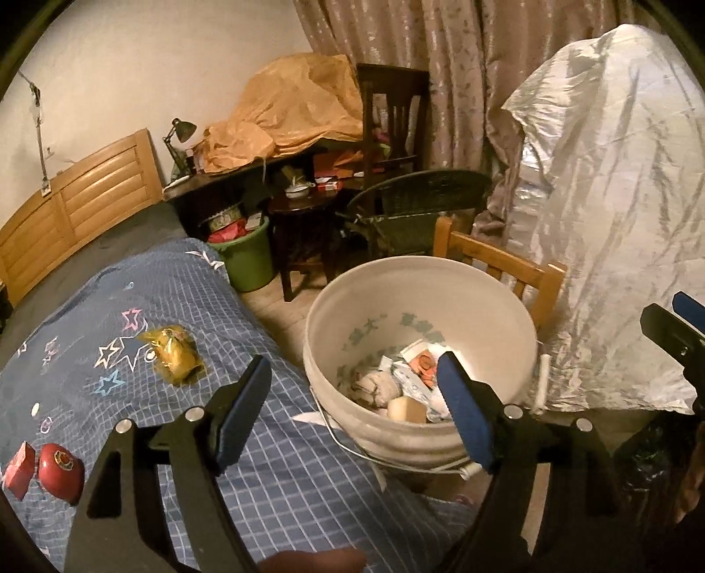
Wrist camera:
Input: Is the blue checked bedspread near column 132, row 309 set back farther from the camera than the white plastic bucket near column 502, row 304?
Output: yes
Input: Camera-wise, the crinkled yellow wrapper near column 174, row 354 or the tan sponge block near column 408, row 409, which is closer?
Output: the crinkled yellow wrapper
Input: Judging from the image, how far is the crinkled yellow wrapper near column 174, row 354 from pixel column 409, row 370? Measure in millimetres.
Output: It comes to 321 mm.
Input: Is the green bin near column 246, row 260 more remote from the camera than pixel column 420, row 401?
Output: yes
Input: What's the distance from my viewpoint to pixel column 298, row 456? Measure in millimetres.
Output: The depth is 191 mm.
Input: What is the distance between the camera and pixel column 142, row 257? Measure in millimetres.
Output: Somewhere near 586 mm.
